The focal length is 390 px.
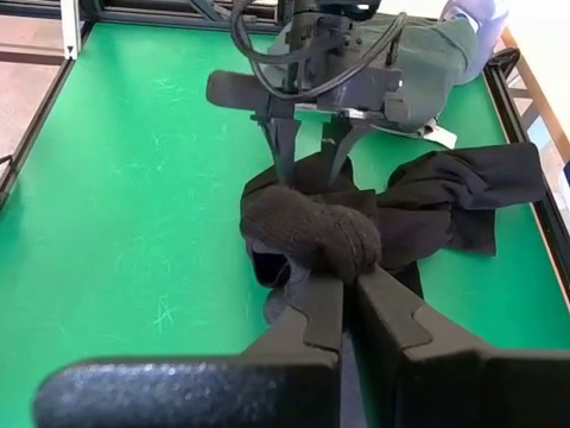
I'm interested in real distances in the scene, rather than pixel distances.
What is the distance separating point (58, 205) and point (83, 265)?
0.10 metres

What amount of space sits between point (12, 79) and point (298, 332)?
8.044 ft

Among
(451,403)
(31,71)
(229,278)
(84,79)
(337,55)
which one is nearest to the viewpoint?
(451,403)

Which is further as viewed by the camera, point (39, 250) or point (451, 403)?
point (39, 250)

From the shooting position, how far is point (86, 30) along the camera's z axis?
0.71 meters

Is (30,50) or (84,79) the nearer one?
(84,79)

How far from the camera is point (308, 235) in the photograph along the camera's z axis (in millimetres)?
103

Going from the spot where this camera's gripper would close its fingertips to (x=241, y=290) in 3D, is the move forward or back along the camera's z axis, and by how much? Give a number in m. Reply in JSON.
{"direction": "forward", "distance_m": 0.348}

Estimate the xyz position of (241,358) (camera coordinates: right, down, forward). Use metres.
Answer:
(-0.004, 0.013, 0.035)

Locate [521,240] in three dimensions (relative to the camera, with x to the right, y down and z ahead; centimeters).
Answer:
(32.8, 3.7, 51.5)

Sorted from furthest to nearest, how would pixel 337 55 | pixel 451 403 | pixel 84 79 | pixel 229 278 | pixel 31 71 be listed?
pixel 31 71, pixel 84 79, pixel 229 278, pixel 337 55, pixel 451 403

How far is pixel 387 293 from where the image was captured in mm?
79

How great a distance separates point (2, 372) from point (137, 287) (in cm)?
14.6

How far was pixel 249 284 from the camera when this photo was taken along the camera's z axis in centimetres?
46.1

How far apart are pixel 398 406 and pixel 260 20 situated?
2.601 feet

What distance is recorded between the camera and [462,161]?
1.639 feet

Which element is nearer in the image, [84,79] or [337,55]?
[337,55]

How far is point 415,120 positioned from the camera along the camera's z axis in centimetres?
54.2

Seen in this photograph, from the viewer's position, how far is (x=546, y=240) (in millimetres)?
516

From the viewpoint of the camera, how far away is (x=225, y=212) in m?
0.52

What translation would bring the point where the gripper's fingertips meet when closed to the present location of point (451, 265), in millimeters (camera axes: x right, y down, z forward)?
(201, 48, 381)

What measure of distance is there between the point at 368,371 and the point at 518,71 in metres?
0.83

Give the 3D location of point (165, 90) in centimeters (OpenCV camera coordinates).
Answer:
(-19.3, -20.0, 63.6)

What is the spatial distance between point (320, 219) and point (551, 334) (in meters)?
0.48

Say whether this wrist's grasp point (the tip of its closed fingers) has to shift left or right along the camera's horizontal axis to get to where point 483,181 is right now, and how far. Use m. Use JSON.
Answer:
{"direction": "right", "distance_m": 0.240}

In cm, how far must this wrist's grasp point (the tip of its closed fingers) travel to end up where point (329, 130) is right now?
29.4

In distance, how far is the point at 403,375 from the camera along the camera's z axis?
5.8cm
